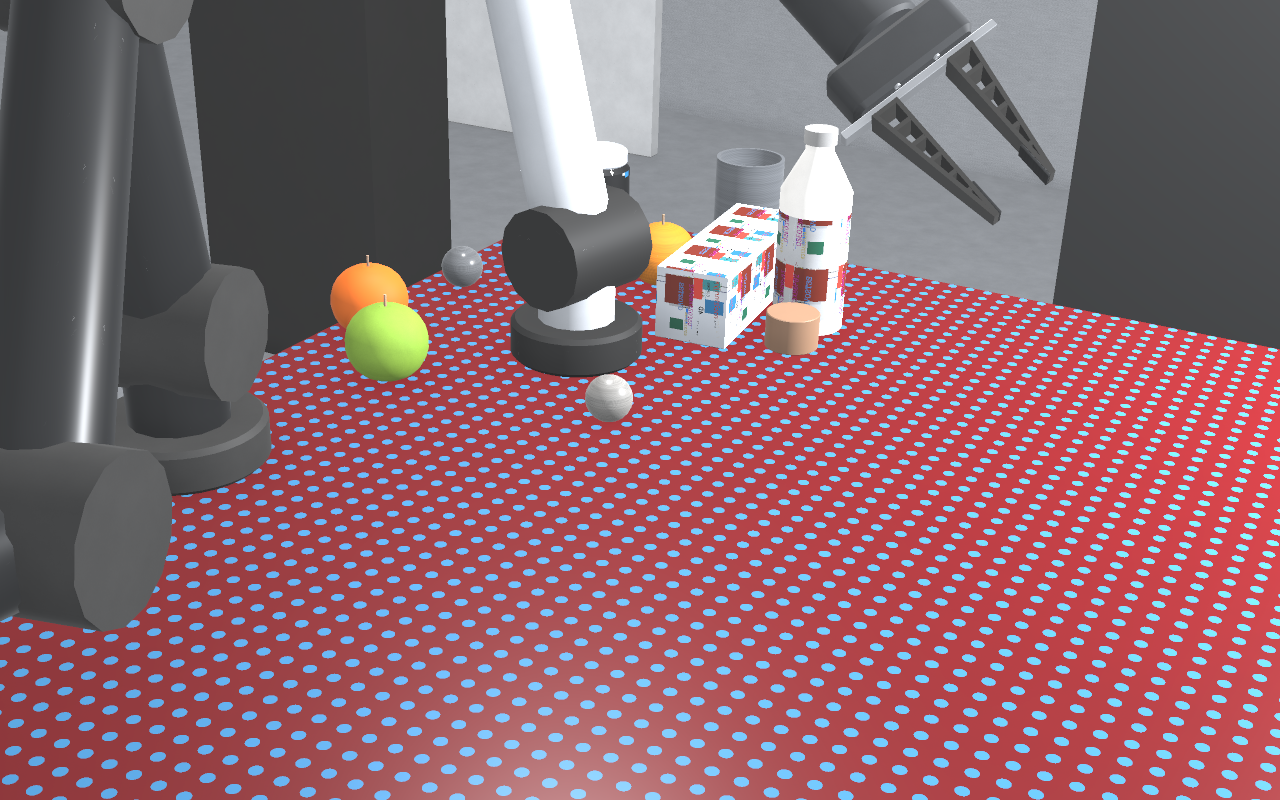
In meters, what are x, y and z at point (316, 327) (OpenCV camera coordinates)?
(-0.604, -0.135, 2.914)

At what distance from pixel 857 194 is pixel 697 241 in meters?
2.656

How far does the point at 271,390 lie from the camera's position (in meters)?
1.294

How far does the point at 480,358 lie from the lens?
4.481 feet

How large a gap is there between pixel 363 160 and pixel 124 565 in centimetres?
195.6

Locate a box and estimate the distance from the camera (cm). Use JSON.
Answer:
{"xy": [718, 278], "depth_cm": 137.4}

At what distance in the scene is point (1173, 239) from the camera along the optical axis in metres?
2.381

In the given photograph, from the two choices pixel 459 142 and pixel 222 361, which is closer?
pixel 222 361

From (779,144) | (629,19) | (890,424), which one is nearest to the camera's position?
(890,424)

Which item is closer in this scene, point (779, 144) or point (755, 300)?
point (755, 300)

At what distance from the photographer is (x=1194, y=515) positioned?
3.748ft

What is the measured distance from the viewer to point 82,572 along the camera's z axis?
0.797 m

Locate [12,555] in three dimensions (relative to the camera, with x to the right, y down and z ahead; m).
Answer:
(-0.320, 0.079, 0.795)

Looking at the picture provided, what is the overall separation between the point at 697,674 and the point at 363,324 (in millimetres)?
486

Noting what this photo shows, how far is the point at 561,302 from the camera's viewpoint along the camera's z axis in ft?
4.285

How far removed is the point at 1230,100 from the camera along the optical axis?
7.446 ft

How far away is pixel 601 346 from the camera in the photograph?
132.4 centimetres

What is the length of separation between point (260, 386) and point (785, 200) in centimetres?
48.7

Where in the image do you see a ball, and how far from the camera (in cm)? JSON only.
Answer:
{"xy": [462, 266], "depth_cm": 149.7}
